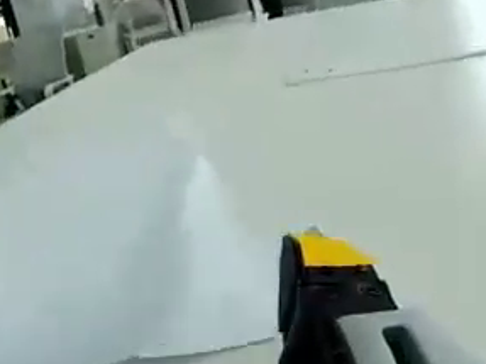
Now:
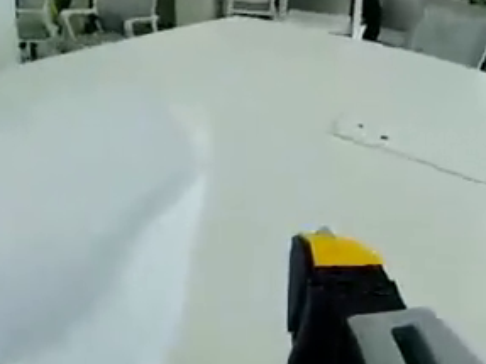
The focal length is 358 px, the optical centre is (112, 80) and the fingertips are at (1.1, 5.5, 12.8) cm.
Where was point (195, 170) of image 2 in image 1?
[192, 154]
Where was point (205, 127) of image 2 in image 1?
[178, 123]
